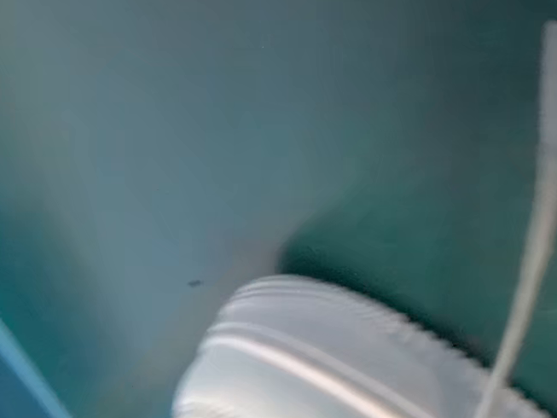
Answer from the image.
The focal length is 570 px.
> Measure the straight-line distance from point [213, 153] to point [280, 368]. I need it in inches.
Roughly 2.5 in.
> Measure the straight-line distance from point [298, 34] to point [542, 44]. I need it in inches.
Roughly 2.3 in.
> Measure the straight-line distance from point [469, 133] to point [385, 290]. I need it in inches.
Roughly 2.7 in.
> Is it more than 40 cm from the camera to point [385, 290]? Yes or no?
no
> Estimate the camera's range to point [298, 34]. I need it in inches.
About 5.1 in.
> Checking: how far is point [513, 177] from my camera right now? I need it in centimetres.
The camera is 11.1 cm from point [513, 177].
